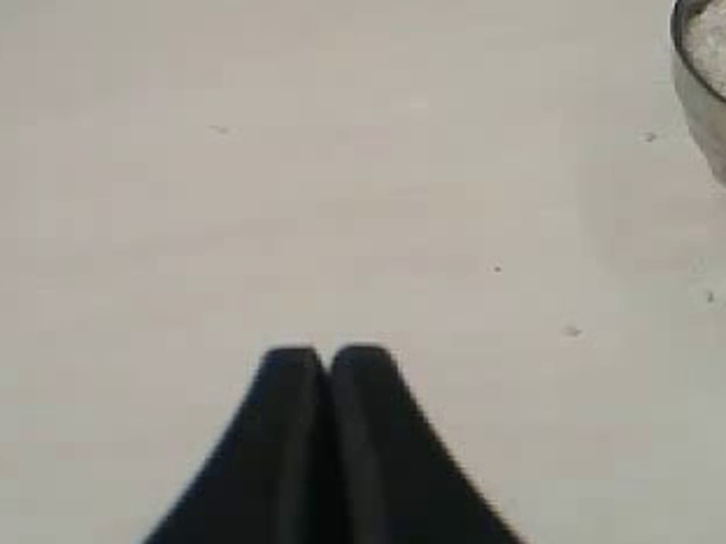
**Give me the range from the camera to the surface at (194, 375). Answer in inches.**
~14.0 inches

**Give me the range from the camera to the surface at (98, 384). Answer in inches.**
~14.1 inches

**Give me the range from the camera to the surface at (89, 291). Answer in inches.**
~15.4 inches

**Give me the range from the camera to the surface at (515, 168). Answer in inches.**
~16.2 inches

**Give me the range from the camera to the surface at (22, 412). Answer in inches.**
~14.0 inches

**Give me the range from the camera to the surface at (266, 36). Answer in inches.**
~19.7 inches

**Q: distance between the surface at (98, 384) and the surface at (194, 375) (inches)?**
~1.2 inches

